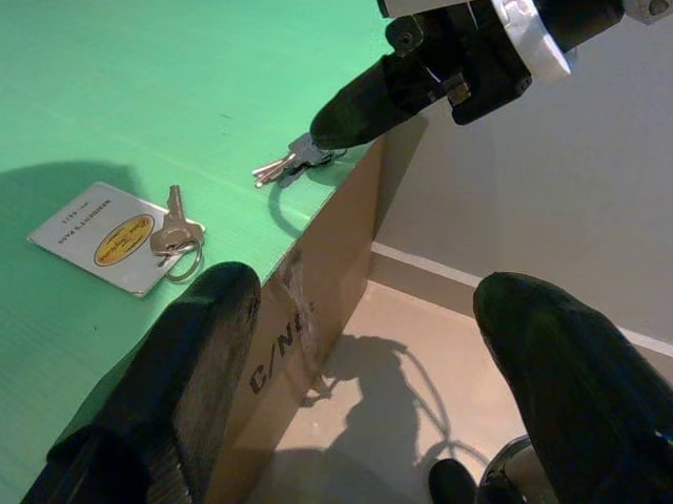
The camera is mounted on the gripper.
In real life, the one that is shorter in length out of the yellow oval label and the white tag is the yellow oval label.
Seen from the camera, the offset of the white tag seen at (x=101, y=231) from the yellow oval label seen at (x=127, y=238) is 0.015 m to the left, 0.004 m up and 0.002 m forward.
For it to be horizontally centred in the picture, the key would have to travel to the right.
